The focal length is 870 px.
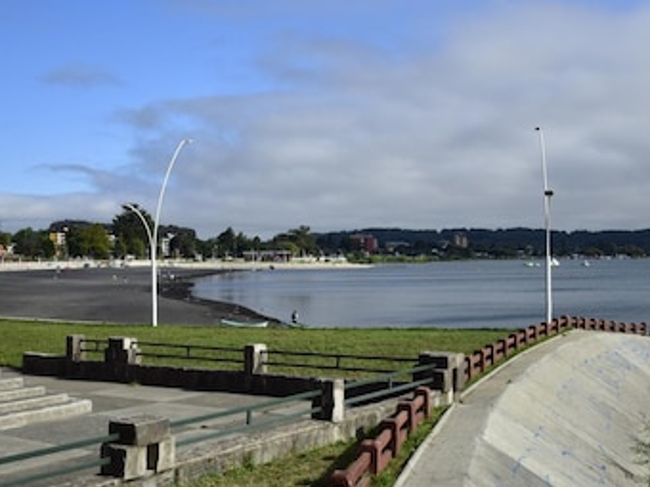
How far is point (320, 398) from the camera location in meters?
15.9

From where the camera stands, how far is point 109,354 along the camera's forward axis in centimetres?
2360

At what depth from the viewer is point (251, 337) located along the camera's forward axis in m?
31.1

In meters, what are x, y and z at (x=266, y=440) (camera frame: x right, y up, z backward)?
(-0.93, -3.14, -13.83)

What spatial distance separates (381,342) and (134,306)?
49821 mm

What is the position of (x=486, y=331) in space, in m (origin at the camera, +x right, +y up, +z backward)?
(6.65, -3.64, -35.83)

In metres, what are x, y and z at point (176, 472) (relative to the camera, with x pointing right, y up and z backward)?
(-2.02, -3.14, -11.86)

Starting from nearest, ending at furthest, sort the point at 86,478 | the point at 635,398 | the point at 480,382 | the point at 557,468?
the point at 86,478 → the point at 557,468 → the point at 480,382 → the point at 635,398

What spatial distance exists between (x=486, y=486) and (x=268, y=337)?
750 inches

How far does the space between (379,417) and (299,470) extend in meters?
4.31

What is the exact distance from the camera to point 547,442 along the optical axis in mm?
17973

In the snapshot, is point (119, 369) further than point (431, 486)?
Yes

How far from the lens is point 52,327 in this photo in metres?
35.4

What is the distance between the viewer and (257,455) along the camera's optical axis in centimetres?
1358

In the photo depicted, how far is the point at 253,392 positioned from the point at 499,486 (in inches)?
354

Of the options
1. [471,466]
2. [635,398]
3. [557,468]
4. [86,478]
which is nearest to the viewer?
[86,478]

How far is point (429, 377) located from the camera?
19.8 metres

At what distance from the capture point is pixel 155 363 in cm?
2418

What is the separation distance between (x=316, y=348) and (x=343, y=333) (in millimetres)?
5939

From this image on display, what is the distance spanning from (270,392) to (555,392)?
784 cm

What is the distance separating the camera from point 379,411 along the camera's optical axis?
17.4 meters

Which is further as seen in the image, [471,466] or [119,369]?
[119,369]
